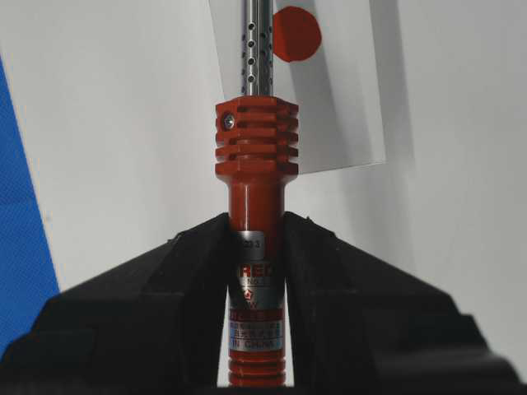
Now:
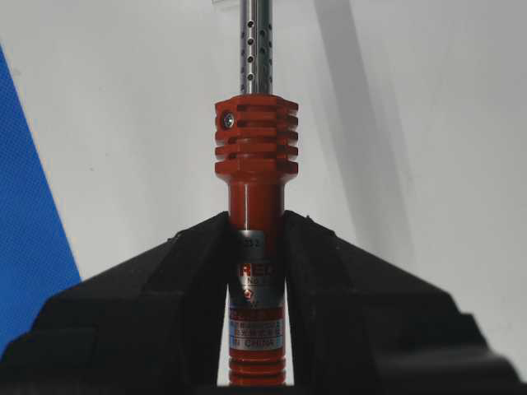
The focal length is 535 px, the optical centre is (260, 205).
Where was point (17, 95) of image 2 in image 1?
[45, 235]
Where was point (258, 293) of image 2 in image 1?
moved
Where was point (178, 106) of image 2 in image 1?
hidden
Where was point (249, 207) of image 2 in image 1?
moved
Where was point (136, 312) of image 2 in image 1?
on the gripper
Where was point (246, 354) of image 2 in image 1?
moved
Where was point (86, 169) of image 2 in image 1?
hidden
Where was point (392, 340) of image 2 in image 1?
on the gripper
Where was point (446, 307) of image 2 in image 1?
on the gripper
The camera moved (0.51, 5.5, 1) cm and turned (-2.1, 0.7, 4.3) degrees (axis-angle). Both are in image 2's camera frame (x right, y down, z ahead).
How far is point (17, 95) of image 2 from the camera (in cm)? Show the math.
Same point in image 1: (45, 235)
Lens distortion: small
Without the rotation = (45, 235) rotated by (2.1, -0.7, -4.3) degrees = (40, 232)
Shift in y = 232 − 95 = 137 px
Pixels from centre = 232 − 205 = 27 px
Depth = (focal length × move down − pixels from centre × move ahead) / shift = (535 × 5.5 − 27 × 1) / 137 = (2942.5 − 27) / 137 = 2915.5 / 137 = 21.3 cm
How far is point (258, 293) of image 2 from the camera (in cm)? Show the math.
Same point in image 1: it moved, so can't triangulate
Estimated depth ≈ 14.8 cm
